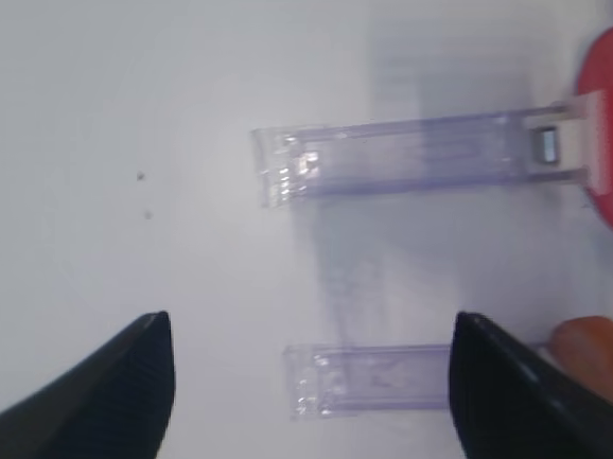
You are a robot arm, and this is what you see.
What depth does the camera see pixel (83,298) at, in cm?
28.5 centimetres
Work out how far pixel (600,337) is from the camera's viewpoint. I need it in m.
0.198 metres
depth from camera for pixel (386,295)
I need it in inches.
10.5 inches
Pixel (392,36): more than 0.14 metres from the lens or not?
yep
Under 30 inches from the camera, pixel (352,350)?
yep
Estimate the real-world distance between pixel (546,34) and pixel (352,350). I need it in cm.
17.8 centimetres
